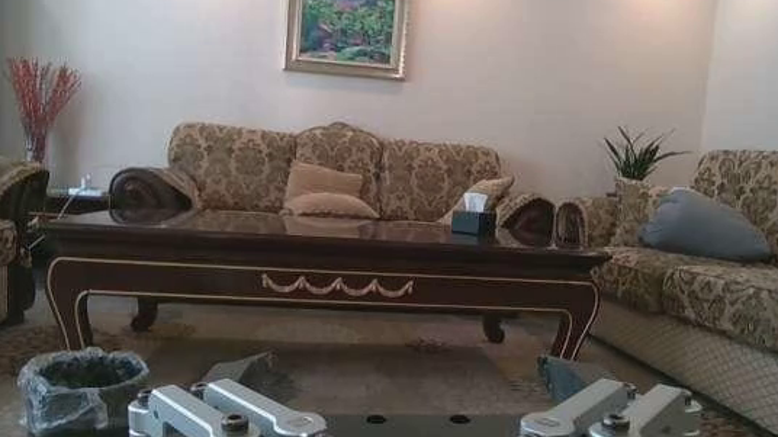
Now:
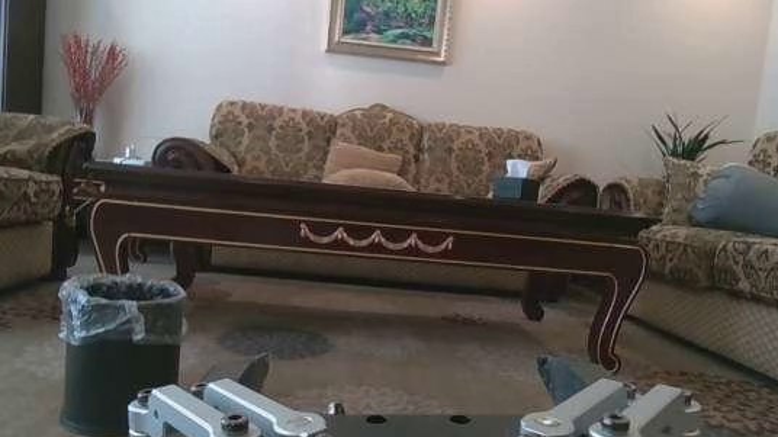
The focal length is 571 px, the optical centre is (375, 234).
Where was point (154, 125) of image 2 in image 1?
[109, 147]
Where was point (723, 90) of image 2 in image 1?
[671, 101]
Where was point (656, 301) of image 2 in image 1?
[611, 321]
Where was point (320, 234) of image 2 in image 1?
[282, 283]
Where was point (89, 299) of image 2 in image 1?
[49, 389]
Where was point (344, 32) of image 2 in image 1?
[302, 50]
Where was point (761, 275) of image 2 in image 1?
[704, 305]
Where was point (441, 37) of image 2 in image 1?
[399, 53]
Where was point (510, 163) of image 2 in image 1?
[468, 195]
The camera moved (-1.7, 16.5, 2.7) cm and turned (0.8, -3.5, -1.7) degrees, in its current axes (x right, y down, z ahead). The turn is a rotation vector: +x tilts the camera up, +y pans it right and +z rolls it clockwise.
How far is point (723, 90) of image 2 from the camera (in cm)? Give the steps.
In image 1: (671, 101)
Lens distortion: small
With the camera's turn undone = (671, 101) rotated by (-0.8, 3.5, 1.7) degrees = (720, 115)
Shift in y = 115 - 90 = 25 px
Pixels from centre = 115 - 234 = -119 px
Depth = (focal length * move down - pixels from centre * move ahead) / shift = (571 * 16.5 - (-119) * 2.7) / 25 = (9421.5 - (-321.3)) / 25 = 9742.8 / 25 = 389.7 cm
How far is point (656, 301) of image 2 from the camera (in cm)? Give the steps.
In image 1: (611, 321)
Lens distortion: small
With the camera's turn undone = (611, 321) rotated by (-0.8, 3.5, 1.7) degrees = (651, 339)
Shift in y = 339 - 301 = 38 px
Pixels from centre = 339 - 234 = 105 px
Depth = (focal length * move down - pixels from centre * move ahead) / shift = (571 * 16.5 - 105 * 2.7) / 38 = (9421.5 - 283.5) / 38 = 9138 / 38 = 240.5 cm
